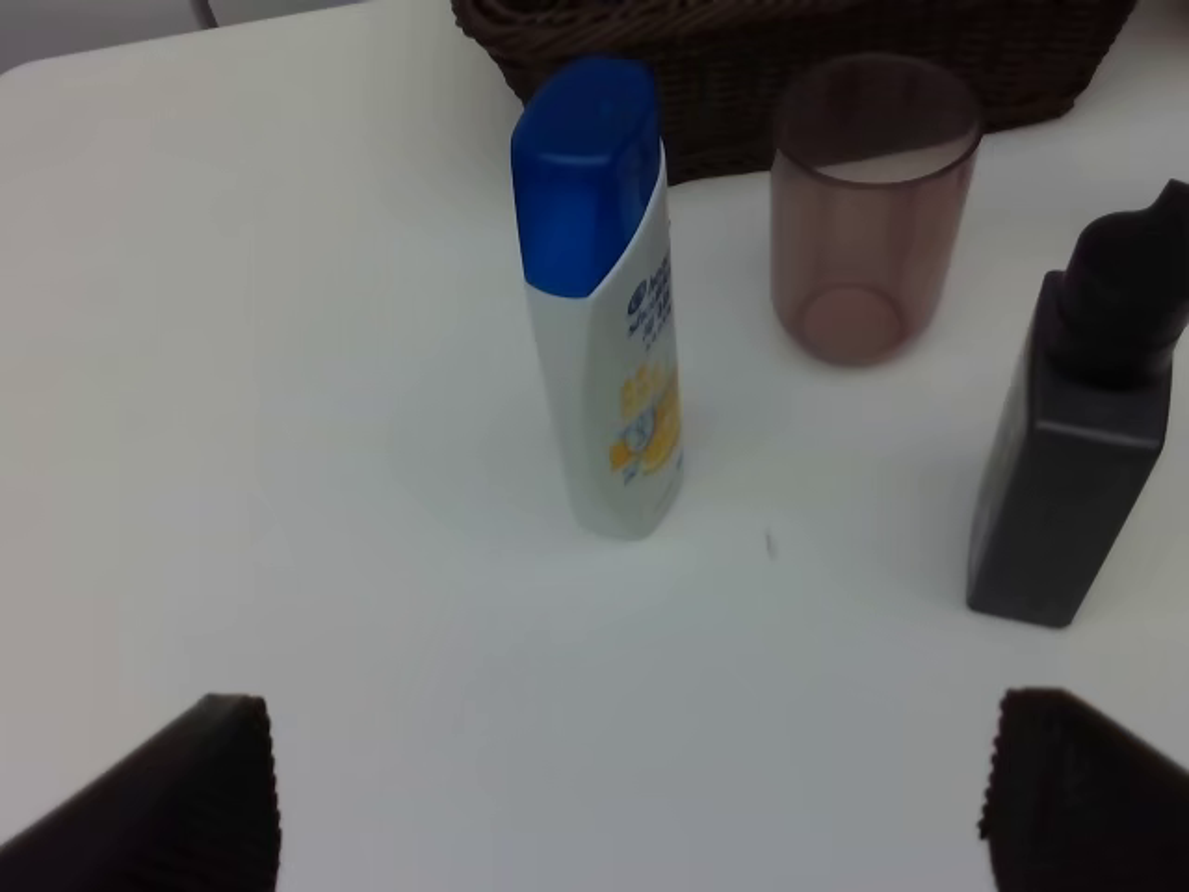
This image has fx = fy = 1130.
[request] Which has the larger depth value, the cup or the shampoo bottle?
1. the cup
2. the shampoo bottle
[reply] 1
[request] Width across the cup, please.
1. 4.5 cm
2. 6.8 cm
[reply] 2
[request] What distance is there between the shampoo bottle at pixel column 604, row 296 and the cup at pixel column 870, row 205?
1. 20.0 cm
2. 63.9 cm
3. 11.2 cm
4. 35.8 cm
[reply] 3
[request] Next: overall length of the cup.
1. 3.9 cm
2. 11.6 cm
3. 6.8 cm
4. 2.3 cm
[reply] 2
